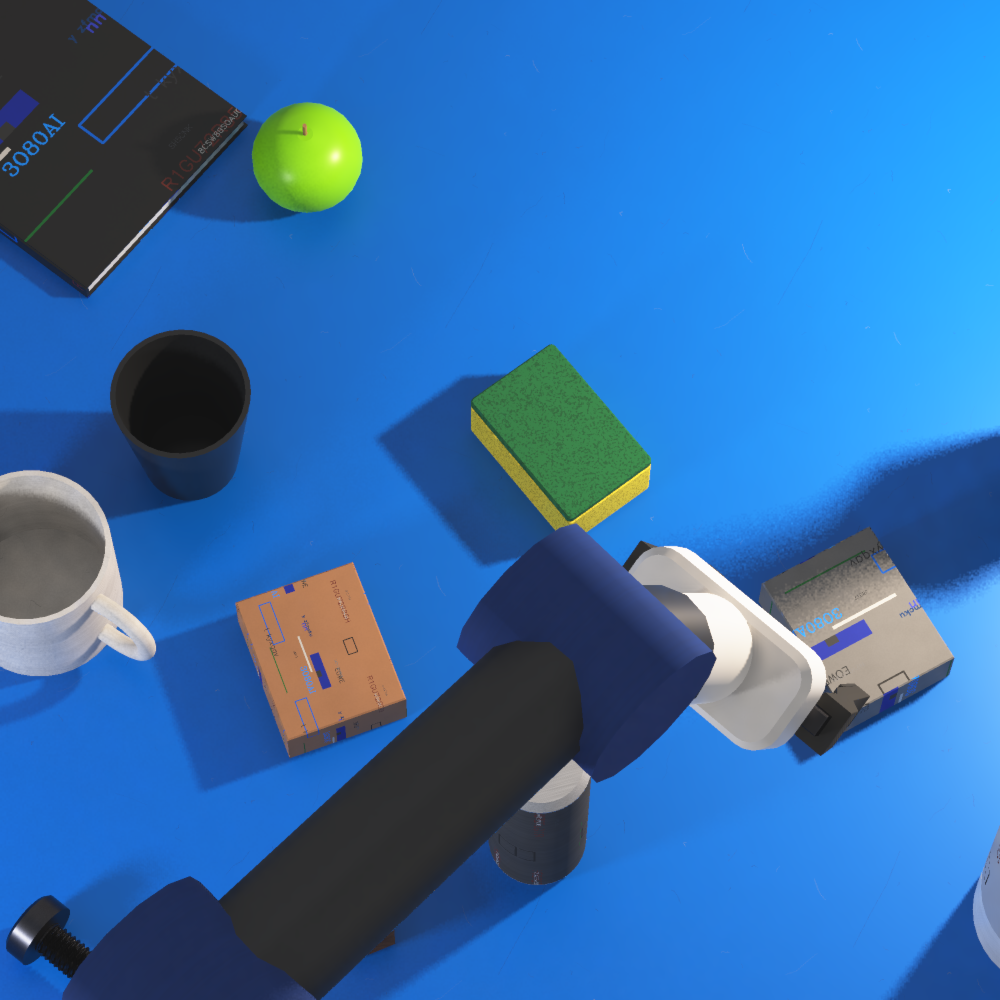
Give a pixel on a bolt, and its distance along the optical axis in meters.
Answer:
(46,937), 2.165 meters

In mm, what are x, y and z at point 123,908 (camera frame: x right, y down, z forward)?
(-204, 221, 2198)

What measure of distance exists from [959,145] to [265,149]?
16.02 inches

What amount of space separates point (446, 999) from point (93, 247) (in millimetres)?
487

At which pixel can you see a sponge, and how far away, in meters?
(560, 442), 2.261 meters

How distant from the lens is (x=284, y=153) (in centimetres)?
231.1

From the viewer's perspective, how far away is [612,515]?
7.504ft

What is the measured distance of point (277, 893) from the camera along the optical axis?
1549 millimetres

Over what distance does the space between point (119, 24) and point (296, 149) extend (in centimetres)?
15.8

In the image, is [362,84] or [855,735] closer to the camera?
[855,735]

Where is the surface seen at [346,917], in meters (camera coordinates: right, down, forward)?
(-0.059, 0.160, 1.553)

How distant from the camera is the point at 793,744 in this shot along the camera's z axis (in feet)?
7.335

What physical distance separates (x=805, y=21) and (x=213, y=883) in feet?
2.067

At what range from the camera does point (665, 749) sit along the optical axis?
87.96 inches

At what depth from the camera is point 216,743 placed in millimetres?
2234

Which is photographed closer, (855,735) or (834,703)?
(834,703)

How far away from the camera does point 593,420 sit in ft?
7.434

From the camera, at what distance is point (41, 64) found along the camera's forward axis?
2.381 m
